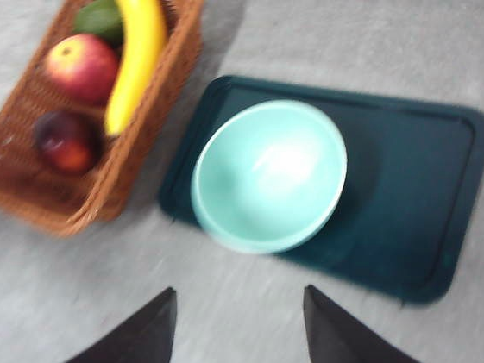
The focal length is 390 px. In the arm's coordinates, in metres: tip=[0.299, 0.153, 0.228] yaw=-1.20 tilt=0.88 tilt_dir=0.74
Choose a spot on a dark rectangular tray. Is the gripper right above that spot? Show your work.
Dark rectangular tray: pixel (421, 172)
Going straight down, the gripper lands at: (344, 348)
Offset right in the picture: about 0.074 m
Offset up in the picture: about 0.131 m
Picture right, in the arm's axes = (cos(yaw), sin(yaw)) = (cos(-1.20), sin(-1.20)) = (0.362, -0.932)
Picture up, in the arm's axes = (-sin(yaw), cos(yaw)) = (0.932, 0.362)
Move = offset right * picture right + offset up * picture up = 0.074 * (0.362, -0.932) + 0.131 * (0.932, 0.362) = (0.149, -0.022) m
Target = tip + move = (0.299, 0.153) + (0.149, -0.022) = (0.448, 0.131) m
Distance to move = sqrt(0.149^2 + (-0.022)^2) = 0.151 m
Lined up (within 0.02 m)? 0.151 >= 0.02, so no
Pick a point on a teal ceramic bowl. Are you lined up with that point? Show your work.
Teal ceramic bowl: pixel (267, 175)
Going straight down, the gripper lands at: (344, 348)
Offset right in the picture: about -0.051 m
Offset up in the picture: about 0.150 m
Picture right, in the arm's axes = (cos(yaw), sin(yaw)) = (cos(-1.20), sin(-1.20)) = (0.362, -0.932)
Picture up, in the arm's axes = (-sin(yaw), cos(yaw)) = (0.932, 0.362)
Move = offset right * picture right + offset up * picture up = -0.051 * (0.362, -0.932) + 0.150 * (0.932, 0.362) = (0.121, 0.102) m
Target = tip + move = (0.299, 0.153) + (0.121, 0.102) = (0.420, 0.255) m
Distance to move = sqrt(0.121^2 + 0.102^2) = 0.158 m
Lined up (within 0.02 m)? 0.158 >= 0.02, so no
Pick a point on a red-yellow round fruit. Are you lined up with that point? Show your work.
Red-yellow round fruit: pixel (81, 68)
Going straight down, the gripper lands at: (344, 348)
Offset right in the picture: about -0.230 m
Offset up in the picture: about 0.277 m
Picture right, in the arm's axes = (cos(yaw), sin(yaw)) = (cos(-1.20), sin(-1.20)) = (0.362, -0.932)
Picture up, in the arm's axes = (-sin(yaw), cos(yaw)) = (0.932, 0.362)
Move = offset right * picture right + offset up * picture up = -0.230 * (0.362, -0.932) + 0.277 * (0.932, 0.362) = (0.175, 0.315) m
Target = tip + move = (0.299, 0.153) + (0.175, 0.315) = (0.474, 0.468) m
Distance to move = sqrt(0.175^2 + 0.315^2) = 0.360 m
Lined up (within 0.02 m)? 0.360 >= 0.02, so no
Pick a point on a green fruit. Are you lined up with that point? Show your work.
Green fruit: pixel (100, 17)
Going straight down, the gripper lands at: (344, 348)
Offset right in the picture: about -0.223 m
Offset up in the picture: about 0.354 m
Picture right, in the arm's axes = (cos(yaw), sin(yaw)) = (cos(-1.20), sin(-1.20)) = (0.362, -0.932)
Picture up, in the arm's axes = (-sin(yaw), cos(yaw)) = (0.932, 0.362)
Move = offset right * picture right + offset up * picture up = -0.223 * (0.362, -0.932) + 0.354 * (0.932, 0.362) = (0.249, 0.336) m
Target = tip + move = (0.299, 0.153) + (0.249, 0.336) = (0.548, 0.489) m
Distance to move = sqrt(0.249^2 + 0.336^2) = 0.418 m
Lined up (within 0.02 m)? 0.418 >= 0.02, so no
